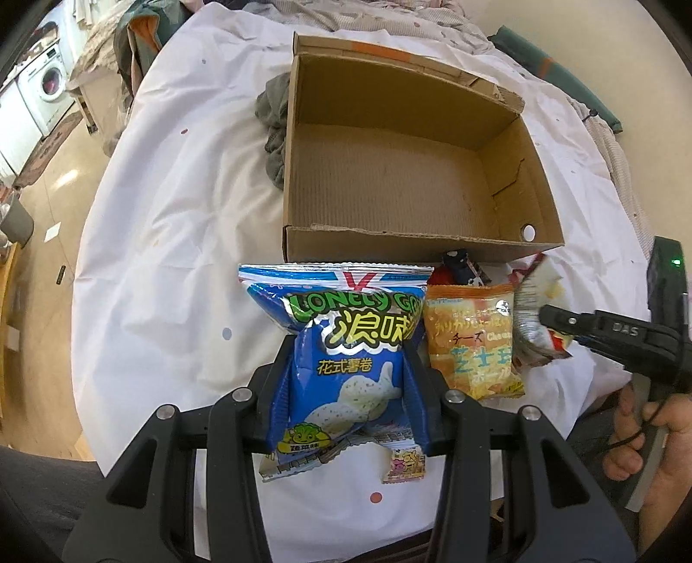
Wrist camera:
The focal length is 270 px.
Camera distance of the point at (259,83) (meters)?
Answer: It's about 0.350 meters away.
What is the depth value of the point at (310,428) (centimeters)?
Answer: The point at (310,428) sits about 8.7 centimeters away.
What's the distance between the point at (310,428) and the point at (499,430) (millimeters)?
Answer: Close to 65 millimeters.
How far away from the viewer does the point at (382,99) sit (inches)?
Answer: It's about 9.7 inches away.
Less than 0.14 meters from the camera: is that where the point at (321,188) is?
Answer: Nope.
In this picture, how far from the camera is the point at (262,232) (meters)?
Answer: The depth is 0.247 meters.
